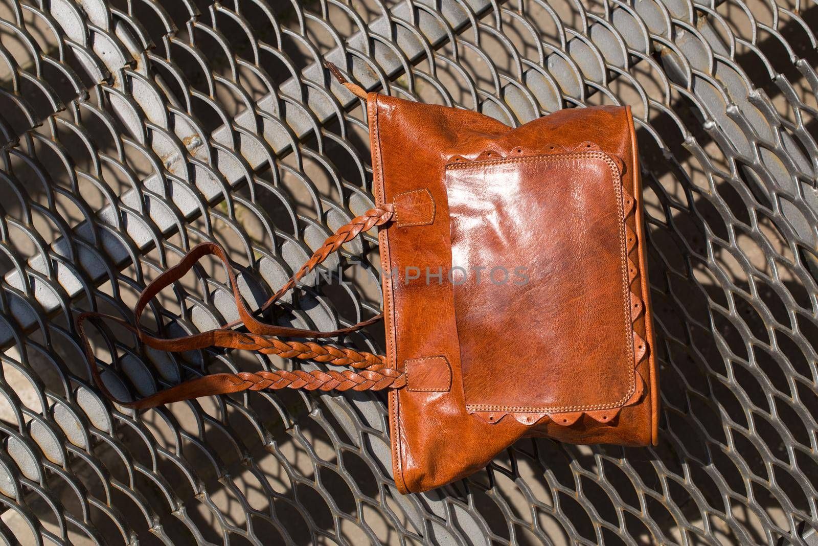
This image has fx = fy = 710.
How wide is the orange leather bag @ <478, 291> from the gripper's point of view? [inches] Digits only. 12.8
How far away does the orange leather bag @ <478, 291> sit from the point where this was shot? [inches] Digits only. 25.9
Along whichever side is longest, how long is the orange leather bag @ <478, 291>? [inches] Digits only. 20.4
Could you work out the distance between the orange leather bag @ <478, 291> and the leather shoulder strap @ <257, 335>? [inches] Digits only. 9.0
